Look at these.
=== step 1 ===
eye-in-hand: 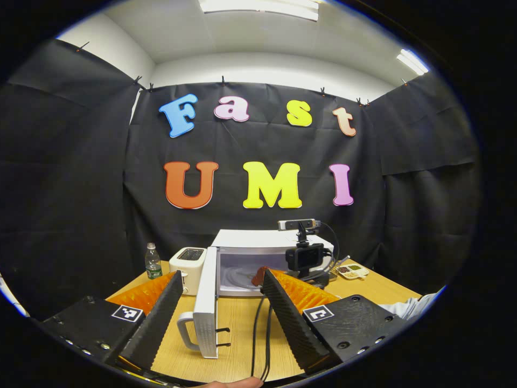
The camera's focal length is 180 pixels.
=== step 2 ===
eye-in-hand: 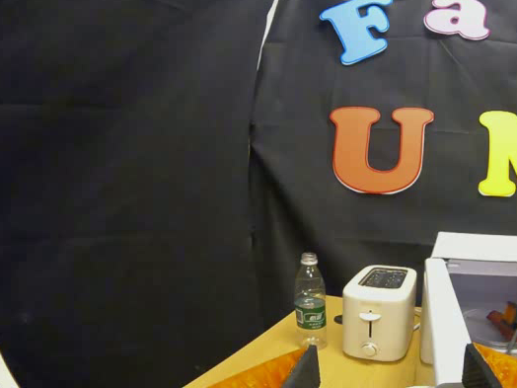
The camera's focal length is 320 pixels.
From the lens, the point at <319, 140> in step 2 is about 0.961 m away.
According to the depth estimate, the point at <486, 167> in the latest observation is 0.688 m from the camera.
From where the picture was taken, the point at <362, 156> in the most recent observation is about 0.883 m away.
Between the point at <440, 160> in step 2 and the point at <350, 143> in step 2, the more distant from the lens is the point at <350, 143> in step 2.
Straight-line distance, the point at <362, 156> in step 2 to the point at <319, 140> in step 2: 0.154 m.
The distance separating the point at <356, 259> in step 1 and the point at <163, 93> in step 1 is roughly 1.898 m.
